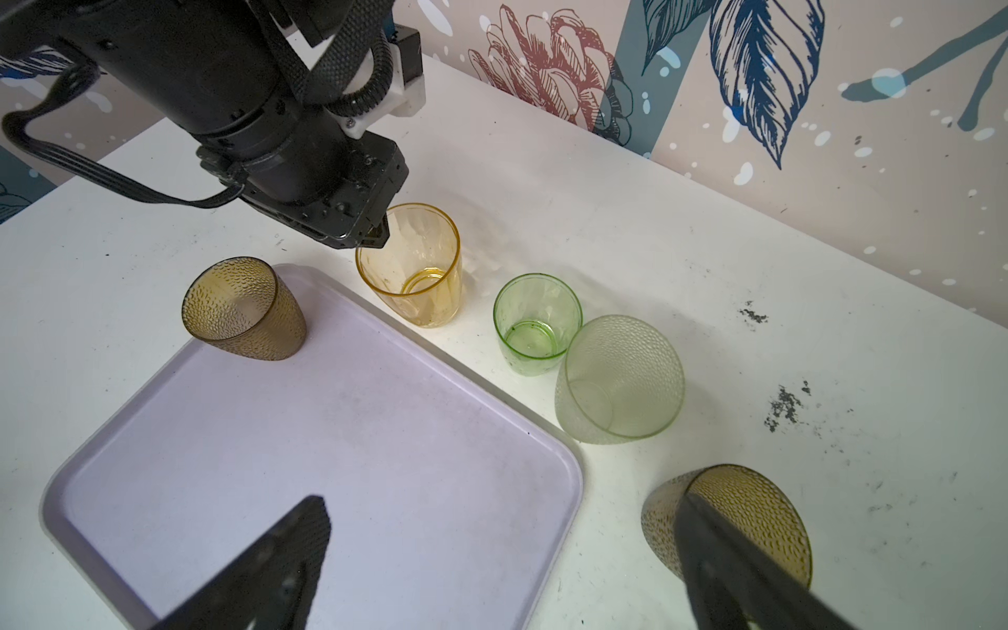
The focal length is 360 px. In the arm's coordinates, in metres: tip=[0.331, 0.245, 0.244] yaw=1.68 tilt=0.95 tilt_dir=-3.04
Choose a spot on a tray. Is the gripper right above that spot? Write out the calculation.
Tray: at (449, 486)
Where the gripper would land: (498, 510)
Offset right in the picture: about -0.042 m
Offset up in the picture: about 0.018 m
Picture right, in the arm's axes = (cos(yaw), sin(yaw)) = (cos(1.68), sin(1.68)) = (-0.109, 0.994)
Picture up, in the arm's axes = (-sin(yaw), cos(yaw)) = (-0.994, -0.109)
Move = offset right * picture right + offset up * picture up = -0.042 * (-0.109, 0.994) + 0.018 * (-0.994, -0.109) = (-0.013, -0.044) m
Target = tip + move = (0.331, 0.245) + (-0.013, -0.044) = (0.318, 0.201) m
Length of the move = sqrt((-0.013)^2 + (-0.044)^2) = 0.046 m
Lined up (within 0.02 m)? 0.046 >= 0.02, so no
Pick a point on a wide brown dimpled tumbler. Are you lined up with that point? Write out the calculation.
Wide brown dimpled tumbler: at (239, 305)
Where the gripper would land: (498, 510)
Offset right in the picture: about -0.243 m
Offset up in the picture: about 0.162 m
Picture right, in the arm's axes = (cos(yaw), sin(yaw)) = (cos(1.68), sin(1.68)) = (-0.109, 0.994)
Picture up, in the arm's axes = (-sin(yaw), cos(yaw)) = (-0.994, -0.109)
Move = offset right * picture right + offset up * picture up = -0.243 * (-0.109, 0.994) + 0.162 * (-0.994, -0.109) = (-0.135, -0.259) m
Target = tip + move = (0.331, 0.245) + (-0.135, -0.259) = (0.196, -0.014) m
Length of the move = sqrt((-0.135)^2 + (-0.259)^2) = 0.292 m
Lined up (within 0.02 m)? 0.292 >= 0.02, so no
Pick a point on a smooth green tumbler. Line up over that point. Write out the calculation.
Smooth green tumbler: at (526, 331)
Where the gripper would land: (498, 510)
Offset right in the picture: about 0.030 m
Offset up in the picture: about 0.155 m
Picture right, in the arm's axes = (cos(yaw), sin(yaw)) = (cos(1.68), sin(1.68)) = (-0.109, 0.994)
Picture up, in the arm's axes = (-sin(yaw), cos(yaw)) = (-0.994, -0.109)
Move = offset right * picture right + offset up * picture up = 0.030 * (-0.109, 0.994) + 0.155 * (-0.994, -0.109) = (-0.157, 0.013) m
Target = tip + move = (0.331, 0.245) + (-0.157, 0.013) = (0.174, 0.258) m
Length of the move = sqrt((-0.157)^2 + 0.013^2) = 0.158 m
Lined up before the move (within 0.02 m)? 0.158 >= 0.02, so no
